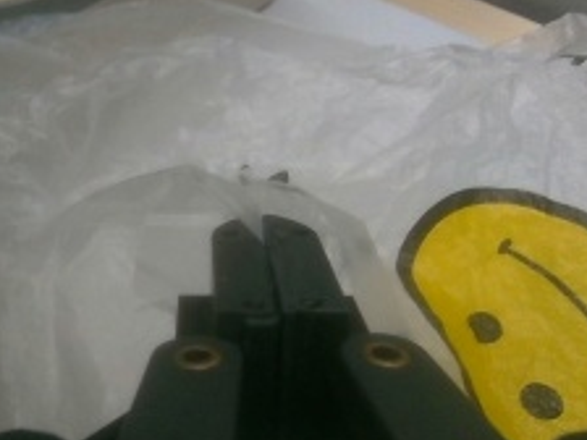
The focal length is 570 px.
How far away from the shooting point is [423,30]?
41.0 centimetres

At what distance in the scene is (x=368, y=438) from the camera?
0.203ft

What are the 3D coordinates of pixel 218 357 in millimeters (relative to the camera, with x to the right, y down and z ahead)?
(-9, 17, 69)

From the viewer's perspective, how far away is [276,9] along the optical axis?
0.399m

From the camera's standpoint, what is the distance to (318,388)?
0.079m

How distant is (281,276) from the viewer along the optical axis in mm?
88

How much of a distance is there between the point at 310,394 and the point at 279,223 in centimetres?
4.3

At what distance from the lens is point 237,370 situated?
0.218 ft

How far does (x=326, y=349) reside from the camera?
79 mm

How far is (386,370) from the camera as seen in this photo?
0.069m

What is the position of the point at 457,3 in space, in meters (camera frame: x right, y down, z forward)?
(0.129, -0.174, 0.482)

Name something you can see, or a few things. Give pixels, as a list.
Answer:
- film (263, 189)
- smiley (575, 344)

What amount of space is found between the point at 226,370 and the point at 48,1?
0.203 meters
